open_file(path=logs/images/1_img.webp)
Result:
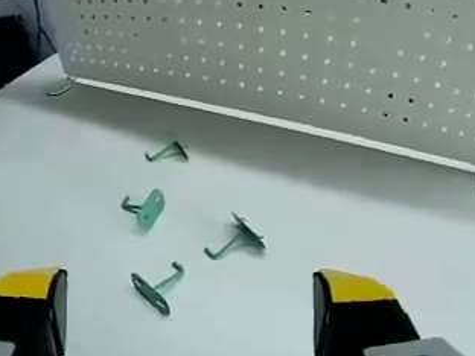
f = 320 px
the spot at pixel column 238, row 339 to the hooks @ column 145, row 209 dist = 5.8 in
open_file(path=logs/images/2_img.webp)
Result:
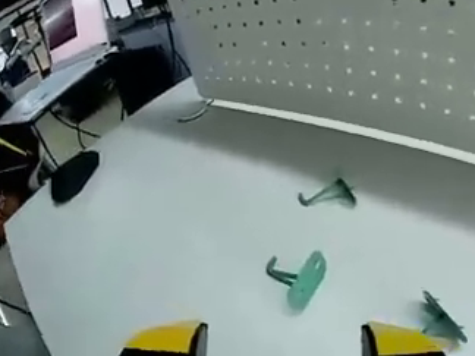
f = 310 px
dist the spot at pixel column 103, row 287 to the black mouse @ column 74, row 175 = 8.7 in
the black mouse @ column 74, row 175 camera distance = 16.3 in
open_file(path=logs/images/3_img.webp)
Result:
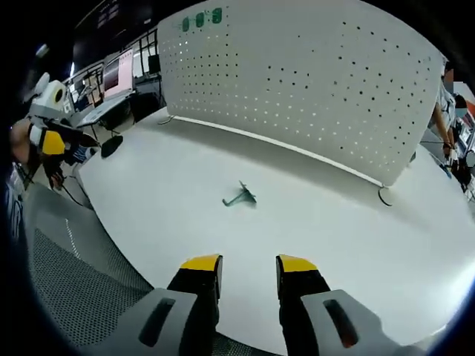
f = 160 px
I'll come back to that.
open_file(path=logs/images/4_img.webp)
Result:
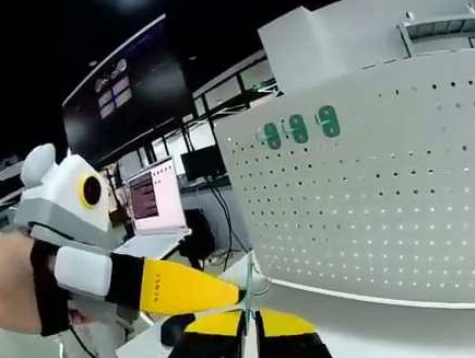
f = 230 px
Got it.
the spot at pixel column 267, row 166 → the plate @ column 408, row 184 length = 9.2 in
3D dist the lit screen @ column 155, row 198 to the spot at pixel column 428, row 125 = 30.7 in
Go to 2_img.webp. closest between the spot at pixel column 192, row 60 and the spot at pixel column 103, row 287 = the spot at pixel column 103, row 287
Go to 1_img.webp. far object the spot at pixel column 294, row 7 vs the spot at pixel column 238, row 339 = the spot at pixel column 294, row 7
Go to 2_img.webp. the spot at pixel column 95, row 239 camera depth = 12.3 in
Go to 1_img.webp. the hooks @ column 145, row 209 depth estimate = 11.5 in
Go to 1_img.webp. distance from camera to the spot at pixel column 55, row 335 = 3.0 in
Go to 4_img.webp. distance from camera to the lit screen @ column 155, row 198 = 30.4 in
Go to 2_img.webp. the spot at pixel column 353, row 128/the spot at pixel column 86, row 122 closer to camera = the spot at pixel column 353, row 128
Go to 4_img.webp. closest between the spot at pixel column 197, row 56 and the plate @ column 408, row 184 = the plate @ column 408, row 184
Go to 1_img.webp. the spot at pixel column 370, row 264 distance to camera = 10.6 in
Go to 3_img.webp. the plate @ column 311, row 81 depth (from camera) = 9.0 in
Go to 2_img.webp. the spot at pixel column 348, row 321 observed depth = 6.9 in
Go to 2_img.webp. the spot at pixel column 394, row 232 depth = 8.5 in
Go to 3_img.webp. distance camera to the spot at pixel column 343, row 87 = 8.1 in
